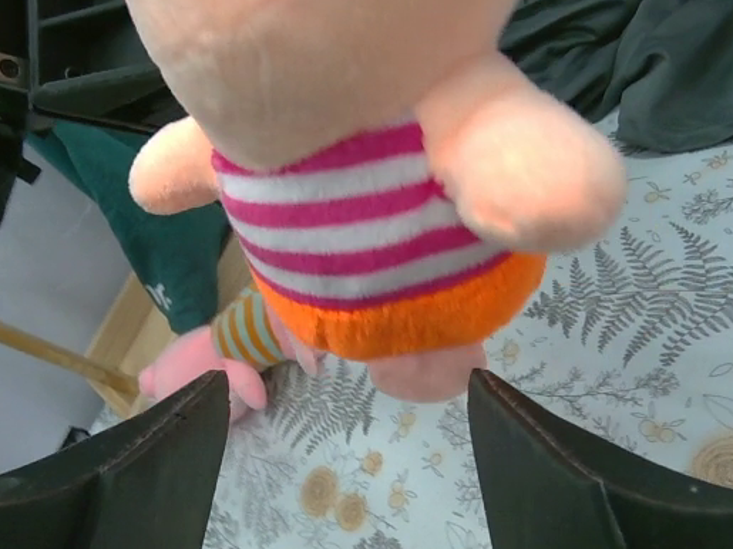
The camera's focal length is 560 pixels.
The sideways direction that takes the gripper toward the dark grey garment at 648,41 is right.
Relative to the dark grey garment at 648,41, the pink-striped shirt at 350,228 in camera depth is closer.
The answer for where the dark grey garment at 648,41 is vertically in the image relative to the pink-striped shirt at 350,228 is up.
